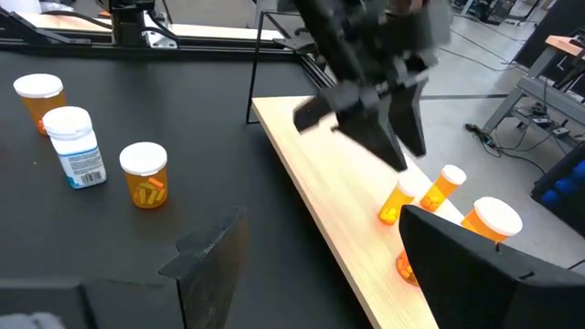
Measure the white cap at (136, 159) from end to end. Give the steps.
True span ≈ 4.5 cm
Edges: (120, 159), (166, 159)
Span in pixels = 166 - 120 = 46 px
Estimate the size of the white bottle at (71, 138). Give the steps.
True span ≈ 9.1 cm
Edges: (62, 107), (87, 187)
Span in pixels = √((87 - 62)² + (187 - 107)²) = 84 px
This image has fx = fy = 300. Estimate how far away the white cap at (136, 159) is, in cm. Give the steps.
Distance = focal length · true span / span in pixels = 300 · 4.5 / 46 = 29.3 cm
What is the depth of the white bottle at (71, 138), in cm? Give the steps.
Distance = focal length · true span / span in pixels = 300 · 9.1 / 84 = 32.5 cm
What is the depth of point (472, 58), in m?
3.949
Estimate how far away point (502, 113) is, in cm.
233.0
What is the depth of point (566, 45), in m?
1.981
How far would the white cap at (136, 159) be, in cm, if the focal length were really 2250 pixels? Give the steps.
Distance = focal length · true span / span in pixels = 2250 · 4.5 / 46 = 220.1 cm
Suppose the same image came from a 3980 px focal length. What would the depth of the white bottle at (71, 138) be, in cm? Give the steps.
Distance = focal length · true span / span in pixels = 3980 · 9.1 / 84 = 431.2 cm
